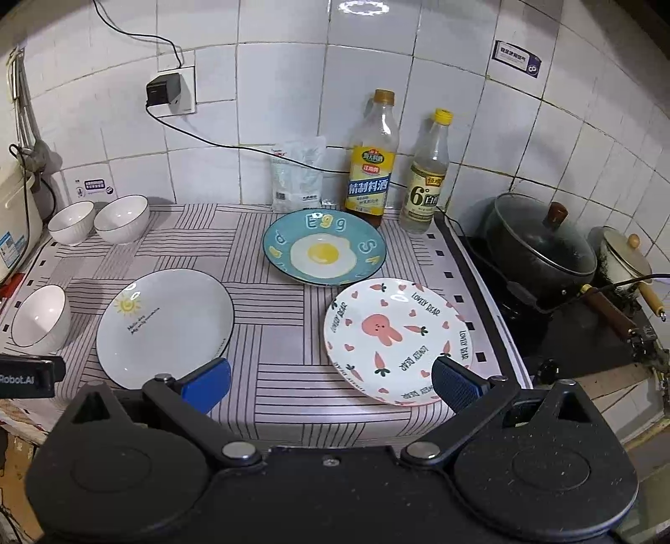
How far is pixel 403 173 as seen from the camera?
598 mm

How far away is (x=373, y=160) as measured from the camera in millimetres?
501

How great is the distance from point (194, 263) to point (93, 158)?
37.6cm

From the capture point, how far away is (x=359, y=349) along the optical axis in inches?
15.56

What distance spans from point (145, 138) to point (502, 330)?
0.739 metres

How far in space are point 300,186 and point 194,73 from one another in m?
0.299

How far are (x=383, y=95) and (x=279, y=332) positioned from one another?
402 mm

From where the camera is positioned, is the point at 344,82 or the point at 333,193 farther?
the point at 333,193

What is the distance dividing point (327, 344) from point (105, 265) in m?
0.431

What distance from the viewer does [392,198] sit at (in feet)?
2.093

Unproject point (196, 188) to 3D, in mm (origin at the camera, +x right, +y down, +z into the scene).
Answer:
(-283, -212, 590)

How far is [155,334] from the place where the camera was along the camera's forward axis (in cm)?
37.9

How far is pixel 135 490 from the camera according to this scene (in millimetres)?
39

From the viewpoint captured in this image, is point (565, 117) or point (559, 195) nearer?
point (565, 117)

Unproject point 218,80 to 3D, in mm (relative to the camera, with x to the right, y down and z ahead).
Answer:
(-197, -368, 434)

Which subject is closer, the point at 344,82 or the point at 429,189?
the point at 344,82

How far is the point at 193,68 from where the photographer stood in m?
0.406

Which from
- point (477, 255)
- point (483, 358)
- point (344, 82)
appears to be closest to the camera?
point (483, 358)

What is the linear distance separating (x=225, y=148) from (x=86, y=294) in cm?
37.0

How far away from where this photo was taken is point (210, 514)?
0.127 feet

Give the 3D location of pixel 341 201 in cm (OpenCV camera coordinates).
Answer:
(2.2, -18.6, 63.6)

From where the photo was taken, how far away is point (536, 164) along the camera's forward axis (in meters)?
0.574

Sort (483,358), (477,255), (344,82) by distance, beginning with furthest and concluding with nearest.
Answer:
(477,255)
(344,82)
(483,358)
